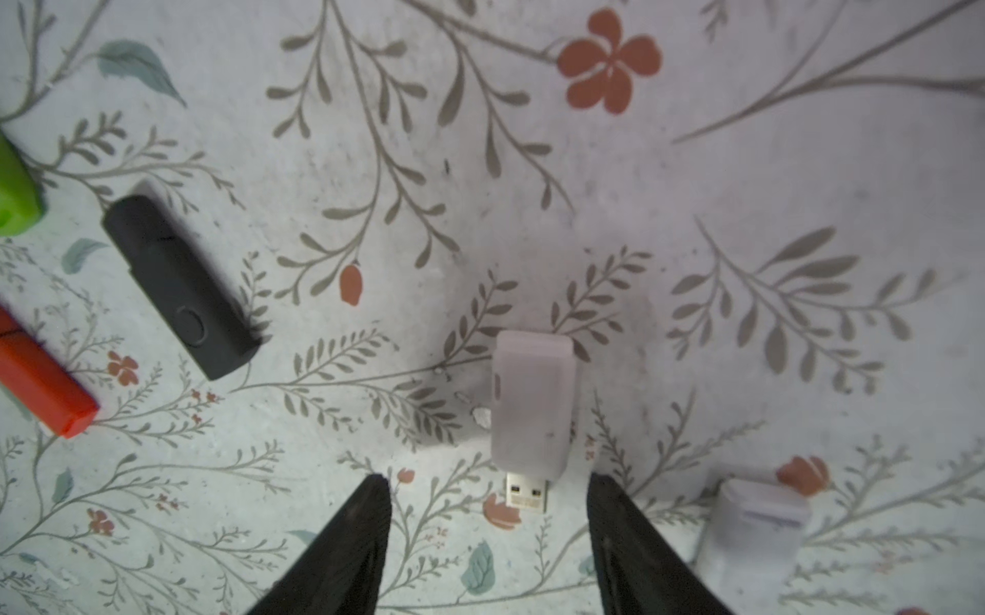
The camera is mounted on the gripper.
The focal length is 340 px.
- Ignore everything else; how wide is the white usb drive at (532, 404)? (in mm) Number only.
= 22
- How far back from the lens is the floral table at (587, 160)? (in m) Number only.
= 0.077
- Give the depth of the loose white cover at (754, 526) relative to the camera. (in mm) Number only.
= 84
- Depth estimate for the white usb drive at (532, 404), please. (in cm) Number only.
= 8.8
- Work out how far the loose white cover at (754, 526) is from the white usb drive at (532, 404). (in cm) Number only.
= 6.1
